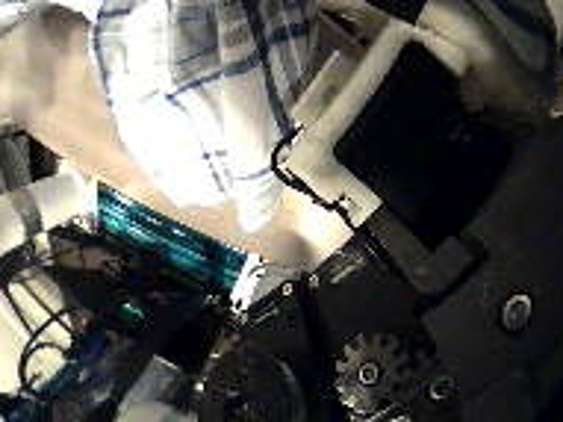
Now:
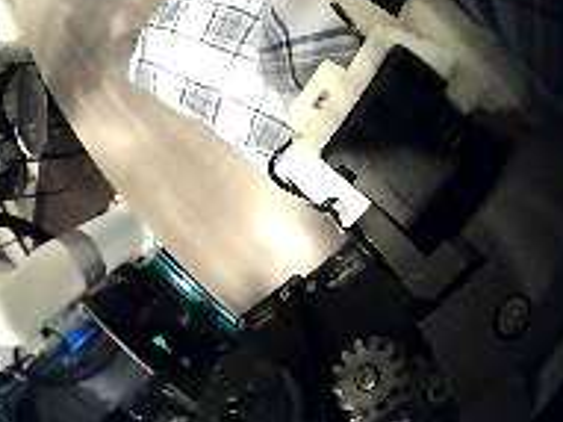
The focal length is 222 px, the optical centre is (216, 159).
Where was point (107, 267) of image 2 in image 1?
[43, 216]
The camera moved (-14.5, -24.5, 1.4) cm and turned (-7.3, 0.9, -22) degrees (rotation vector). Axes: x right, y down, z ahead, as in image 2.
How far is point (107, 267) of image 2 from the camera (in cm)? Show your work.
In image 1: (43, 216)
Lens distortion: too large to triangulate
Estimated depth ≈ 31.4 cm
